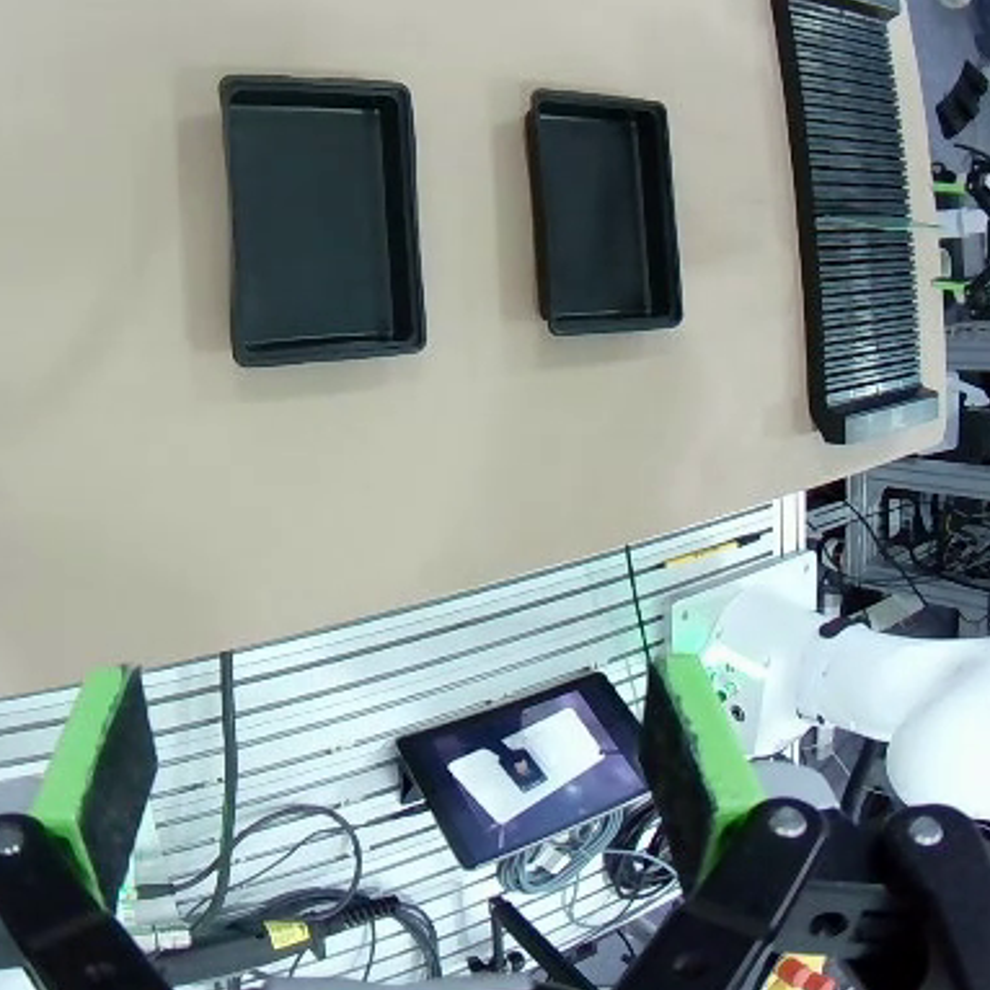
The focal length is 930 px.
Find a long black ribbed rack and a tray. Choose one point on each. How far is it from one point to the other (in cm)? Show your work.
Long black ribbed rack: pixel (869, 394), depth ~ 88.3 cm
Tray: pixel (319, 151), depth ~ 63.5 cm
Difference in the image plane ~ 57.1 cm
Depth difference = 88.3 - 63.5 = 24.8 cm
Straight-line distance = sqrt(difference in the image plane**2 + depth difference**2) = sqrt(57.1**2 + 24.8**2) = 62.3 cm
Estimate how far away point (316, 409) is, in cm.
64.5
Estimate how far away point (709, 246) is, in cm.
80.0
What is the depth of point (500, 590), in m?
0.878
